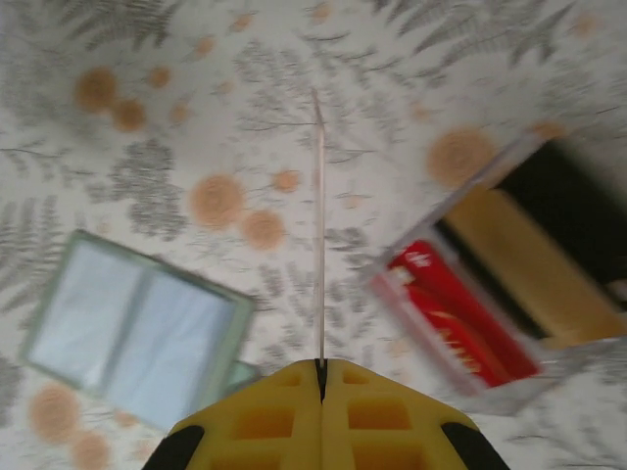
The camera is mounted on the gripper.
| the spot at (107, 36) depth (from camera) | 32 centimeters |
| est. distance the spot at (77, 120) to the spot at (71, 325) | 16 centimeters |
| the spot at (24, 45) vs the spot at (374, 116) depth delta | 6 centimeters |
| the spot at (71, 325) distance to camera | 28 centimeters |
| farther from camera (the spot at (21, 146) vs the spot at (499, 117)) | the spot at (21, 146) |
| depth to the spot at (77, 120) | 31 centimeters |
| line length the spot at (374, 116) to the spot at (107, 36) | 24 centimeters |
